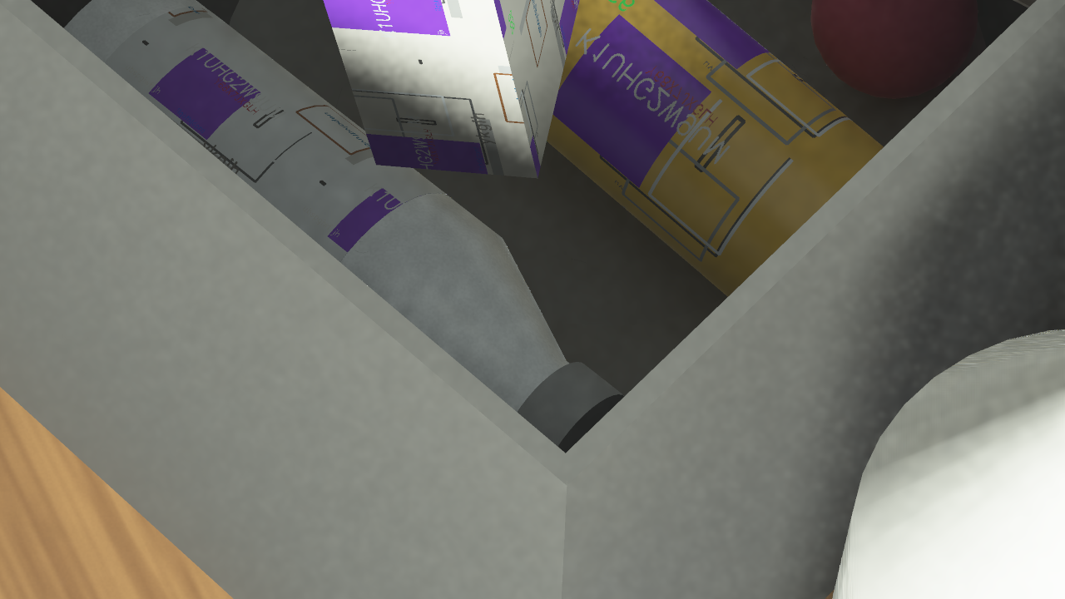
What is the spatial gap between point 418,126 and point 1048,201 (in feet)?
0.46

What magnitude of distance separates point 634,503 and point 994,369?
0.09m

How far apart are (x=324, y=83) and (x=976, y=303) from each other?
0.689 ft

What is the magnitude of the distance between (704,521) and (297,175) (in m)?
0.16

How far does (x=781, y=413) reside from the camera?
63.6cm

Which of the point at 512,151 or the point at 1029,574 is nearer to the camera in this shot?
the point at 1029,574

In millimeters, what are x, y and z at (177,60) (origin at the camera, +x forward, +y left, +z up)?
(766, 86, 58)

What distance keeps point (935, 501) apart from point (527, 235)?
31.9 cm

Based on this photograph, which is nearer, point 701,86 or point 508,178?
point 701,86

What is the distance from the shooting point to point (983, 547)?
504mm

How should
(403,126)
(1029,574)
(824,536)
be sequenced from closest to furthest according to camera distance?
(1029,574)
(403,126)
(824,536)

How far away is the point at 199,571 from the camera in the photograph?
78.5cm

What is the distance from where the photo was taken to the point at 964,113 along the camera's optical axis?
0.60 metres

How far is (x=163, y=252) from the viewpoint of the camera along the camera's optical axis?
63.2 cm

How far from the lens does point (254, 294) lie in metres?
0.61

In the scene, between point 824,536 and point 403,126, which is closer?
point 403,126

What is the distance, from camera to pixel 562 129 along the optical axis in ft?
2.58

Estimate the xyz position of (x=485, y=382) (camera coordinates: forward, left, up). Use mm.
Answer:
(731, 11, -19)

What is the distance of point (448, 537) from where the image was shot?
0.62m

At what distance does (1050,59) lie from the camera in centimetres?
62.1

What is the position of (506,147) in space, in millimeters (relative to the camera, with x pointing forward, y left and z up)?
(687, 6, 33)

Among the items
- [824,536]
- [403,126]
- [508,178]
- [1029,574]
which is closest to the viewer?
[1029,574]

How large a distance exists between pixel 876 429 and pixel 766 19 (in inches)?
7.11
